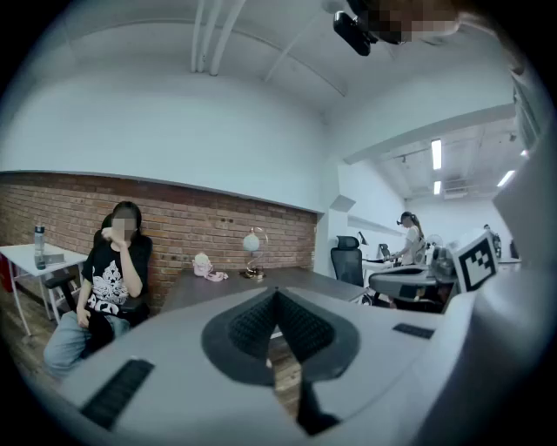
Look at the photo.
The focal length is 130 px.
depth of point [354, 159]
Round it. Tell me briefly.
The camera is separated from point [354, 159] by 5 feet.
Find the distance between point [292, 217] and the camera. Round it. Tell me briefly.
From the lens, point [292, 217] is about 5 feet away.
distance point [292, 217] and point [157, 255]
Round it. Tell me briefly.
Point [292, 217] and point [157, 255] are 4 feet apart.
